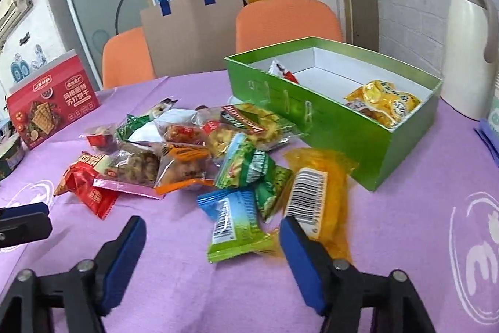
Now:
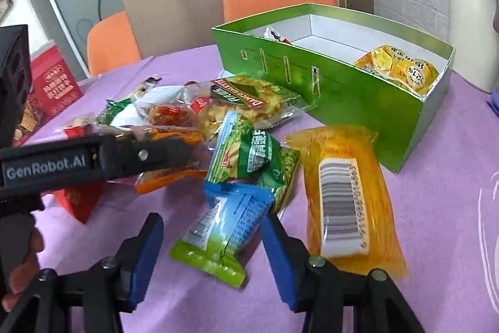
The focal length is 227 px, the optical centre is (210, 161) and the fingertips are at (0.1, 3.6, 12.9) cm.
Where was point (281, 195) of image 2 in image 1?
[272, 204]
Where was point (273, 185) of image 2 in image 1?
[266, 195]
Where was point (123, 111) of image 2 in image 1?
[142, 127]
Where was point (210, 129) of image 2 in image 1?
[218, 148]
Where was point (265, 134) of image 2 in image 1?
[264, 154]
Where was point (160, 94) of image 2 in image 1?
[176, 115]
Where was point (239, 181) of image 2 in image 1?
[239, 188]
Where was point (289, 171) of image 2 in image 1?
[280, 185]
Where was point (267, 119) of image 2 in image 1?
[266, 143]
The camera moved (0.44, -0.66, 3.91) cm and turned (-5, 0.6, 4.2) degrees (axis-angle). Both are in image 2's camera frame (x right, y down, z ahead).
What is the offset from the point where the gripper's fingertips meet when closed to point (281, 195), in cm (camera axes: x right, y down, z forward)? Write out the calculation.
Match in image 1: (272, 204)
Lens distortion: small
With the camera's turn undone = (272, 204) rotated by (5, -0.6, -4.2) degrees = (271, 179)
Parallax in y = 179 - 195 = -16 px
Pixels from centre = 179 - 161 = 18 px
Depth = (focal length * move down - pixels from centre * move ahead) / parallax = (227 * (-0.66) - 18 * 3.91) / (-16) = (-149.82 - 70.38) / (-16) = -220.2 / (-16) = 13.8 cm
Right of the camera ~ 4.5 cm
Down from the camera ~ 2.2 cm
Offset = (right, down, depth) - fingertips = (4.5, 2.2, 13.8) - (0.1, 3.6, 12.9) = (4.4, -1.4, 0.9) cm
Is that point where the fingertips would close? maybe
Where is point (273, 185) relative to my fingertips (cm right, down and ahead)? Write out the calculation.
Match in image 1: (266, 195)
Lens distortion: small
With the camera's turn undone = (266, 195) rotated by (5, -0.6, -4.2) degrees = (265, 171)
Parallax in y = 171 - 185 = -14 px
Pixels from centre = 171 - 161 = 10 px
Depth = (focal length * move down - pixels from centre * move ahead) / parallax = (227 * (-0.66) - 10 * 3.91) / (-14) = (-149.82 - 39.1) / (-14) = -188.92 / (-14) = 13.5 cm
Right of the camera = (x - centre x) * depth / focal length = (273 - 210) * 13.5 / 227 = 3.7 cm
Down from the camera = (y - centre y) * depth / focal length = (185 - 161) * 13.5 / 227 = 1.4 cm
Offset = (right, down, depth) - fingertips = (3.7, 1.4, 13.5) - (0.1, 3.6, 12.9) = (3.6, -2.2, 0.6) cm
Is that point where the fingertips would close? no
